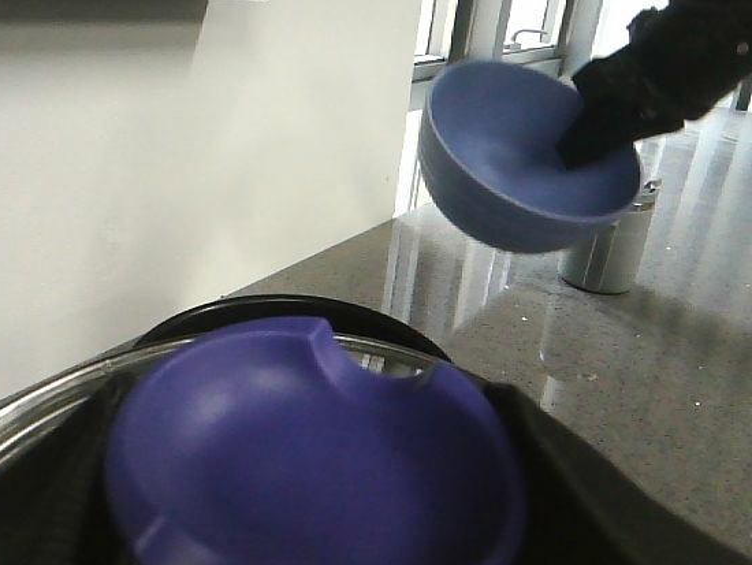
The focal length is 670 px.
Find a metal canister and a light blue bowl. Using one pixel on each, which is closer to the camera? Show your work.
Metal canister: at (602, 264), depth ≈ 76.0 cm
Light blue bowl: at (495, 121), depth ≈ 48.1 cm
Depths: 48.1 < 76.0
Closer: light blue bowl
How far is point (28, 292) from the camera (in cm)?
49.5
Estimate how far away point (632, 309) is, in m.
0.750
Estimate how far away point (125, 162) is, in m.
0.532
